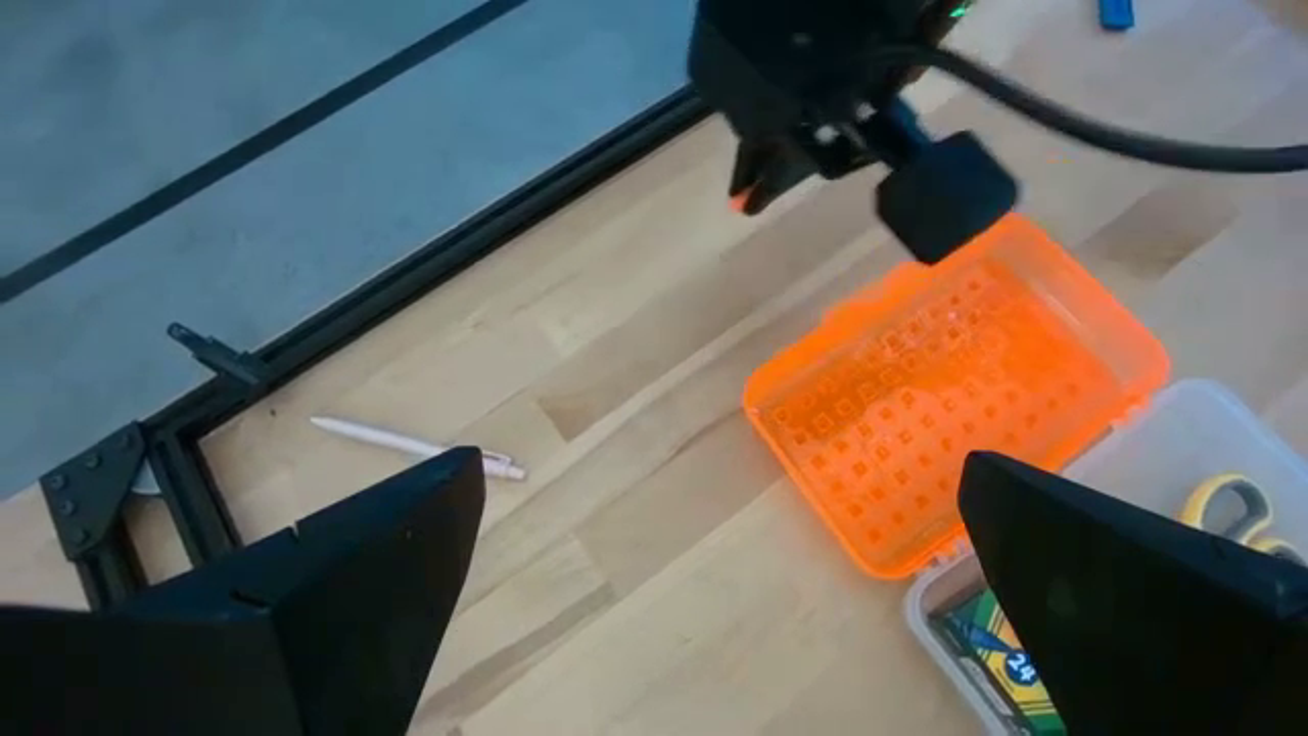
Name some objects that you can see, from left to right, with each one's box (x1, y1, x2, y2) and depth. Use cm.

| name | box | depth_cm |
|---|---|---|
| black metal frame | [41, 88, 707, 609] | 38.3 |
| white pen | [309, 417, 525, 480] | 39.6 |
| clear plastic box | [905, 380, 1308, 734] | 36.3 |
| yellow handled scissors | [1179, 474, 1308, 564] | 34.9 |

